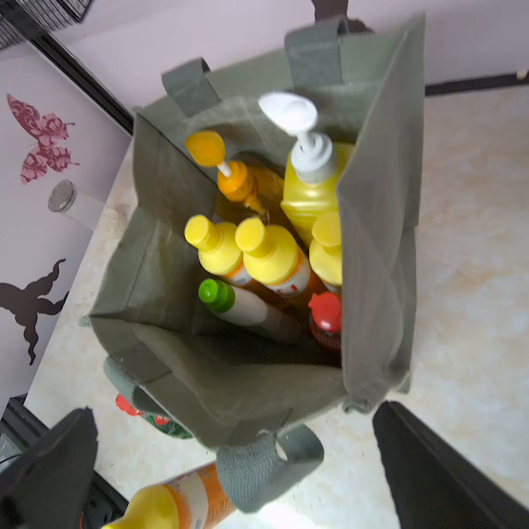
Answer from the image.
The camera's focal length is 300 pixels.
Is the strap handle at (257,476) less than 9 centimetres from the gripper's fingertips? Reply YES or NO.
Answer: YES
